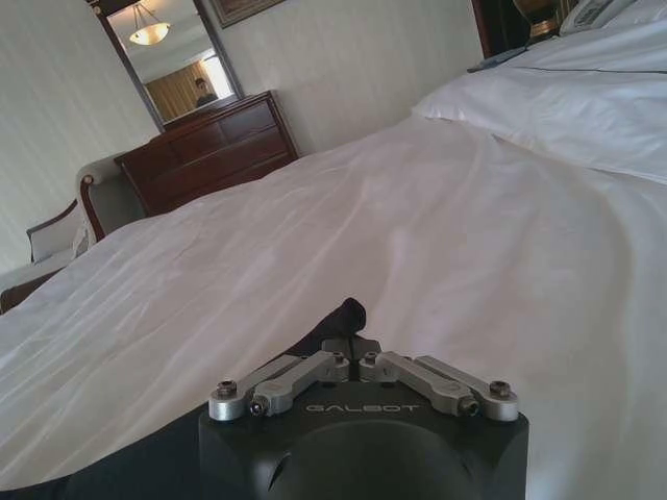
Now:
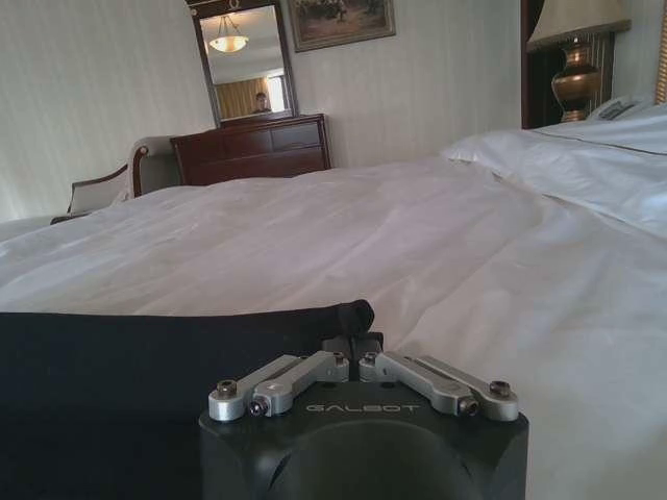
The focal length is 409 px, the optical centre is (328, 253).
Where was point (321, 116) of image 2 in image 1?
[268, 93]
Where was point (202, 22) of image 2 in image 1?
[111, 19]
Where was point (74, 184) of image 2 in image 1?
[29, 231]
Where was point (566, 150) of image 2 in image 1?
[593, 92]
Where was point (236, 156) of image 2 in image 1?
[190, 160]
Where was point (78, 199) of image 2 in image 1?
[38, 245]
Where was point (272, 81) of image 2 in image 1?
[209, 63]
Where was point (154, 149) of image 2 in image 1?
[100, 175]
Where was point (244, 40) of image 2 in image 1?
[165, 26]
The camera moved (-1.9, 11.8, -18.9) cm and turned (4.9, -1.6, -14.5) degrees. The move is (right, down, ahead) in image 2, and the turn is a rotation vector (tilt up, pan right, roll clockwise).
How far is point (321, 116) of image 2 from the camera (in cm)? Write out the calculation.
In image 1: (268, 93)
Lens distortion: small
Corrected for the turn = (268, 93) rotated by (-4.9, 1.6, 14.5) degrees = (317, 124)
Disparity in y = 124 - 116 = 8 px, too small to triangulate
Depth by eye ~ 295.6 cm
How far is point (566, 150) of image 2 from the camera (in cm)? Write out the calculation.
In image 1: (593, 92)
Lens distortion: small
Corrected for the turn = (593, 92) rotated by (-4.9, 1.6, 14.5) degrees = (631, 200)
Disparity in x = 631 - 566 = 65 px
Pixels from centre = 631 - 328 = 303 px
Depth = (focal length * move right - pixels from centre * move ahead) / disparity = (409 * (-1.9) - 303 * (-18.9)) / 65 = (-777.1 - (-5726.7)) / 65 = 4949.6 / 65 = 76.1 cm
